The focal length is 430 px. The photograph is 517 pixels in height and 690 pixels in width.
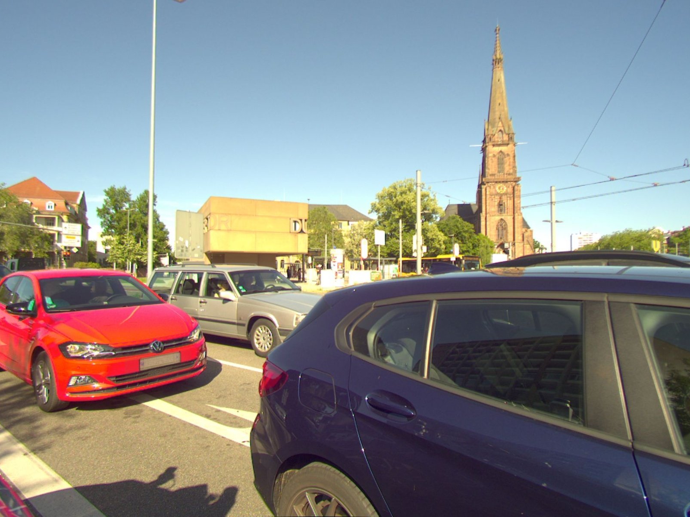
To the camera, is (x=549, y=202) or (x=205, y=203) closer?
(x=549, y=202)

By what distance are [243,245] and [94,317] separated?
1350 inches

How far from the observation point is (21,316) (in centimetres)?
473

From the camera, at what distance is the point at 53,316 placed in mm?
4366

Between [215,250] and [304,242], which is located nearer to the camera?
[215,250]

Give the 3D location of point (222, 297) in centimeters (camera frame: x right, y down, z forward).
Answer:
(-229, 70, 794)

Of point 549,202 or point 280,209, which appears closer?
point 549,202

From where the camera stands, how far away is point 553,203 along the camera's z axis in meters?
30.8

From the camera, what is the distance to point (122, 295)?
250 inches

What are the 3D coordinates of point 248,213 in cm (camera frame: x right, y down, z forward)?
(-875, -401, 3841)

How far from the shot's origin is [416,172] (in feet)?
85.5

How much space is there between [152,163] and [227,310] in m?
11.2

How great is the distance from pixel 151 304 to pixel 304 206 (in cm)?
3587

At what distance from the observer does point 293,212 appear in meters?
40.2

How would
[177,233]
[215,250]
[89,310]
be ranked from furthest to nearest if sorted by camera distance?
[215,250]
[177,233]
[89,310]

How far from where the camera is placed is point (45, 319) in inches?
172

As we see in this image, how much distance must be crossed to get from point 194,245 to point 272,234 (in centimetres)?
2449

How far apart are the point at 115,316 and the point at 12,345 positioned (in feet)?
4.89

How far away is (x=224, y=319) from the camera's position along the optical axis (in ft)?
23.6

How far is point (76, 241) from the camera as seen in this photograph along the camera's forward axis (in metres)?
43.5

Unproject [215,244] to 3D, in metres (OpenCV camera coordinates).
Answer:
(-11.29, -1.26, 37.10)

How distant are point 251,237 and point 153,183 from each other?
2245 cm

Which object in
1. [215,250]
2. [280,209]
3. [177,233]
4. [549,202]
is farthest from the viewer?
[280,209]
